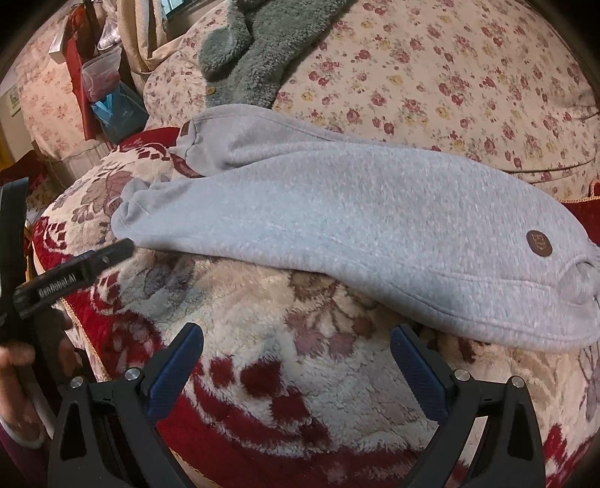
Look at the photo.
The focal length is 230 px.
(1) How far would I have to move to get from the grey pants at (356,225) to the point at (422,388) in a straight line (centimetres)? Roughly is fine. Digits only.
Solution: 18
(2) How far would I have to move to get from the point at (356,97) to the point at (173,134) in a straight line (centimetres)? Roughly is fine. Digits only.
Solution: 46
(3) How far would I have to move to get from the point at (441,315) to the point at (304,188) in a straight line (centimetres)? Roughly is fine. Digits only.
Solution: 22
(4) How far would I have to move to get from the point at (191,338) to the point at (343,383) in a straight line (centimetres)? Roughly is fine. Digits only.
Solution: 10
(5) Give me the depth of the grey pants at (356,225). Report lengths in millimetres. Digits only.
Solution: 228
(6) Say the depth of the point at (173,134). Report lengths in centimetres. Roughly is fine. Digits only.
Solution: 49
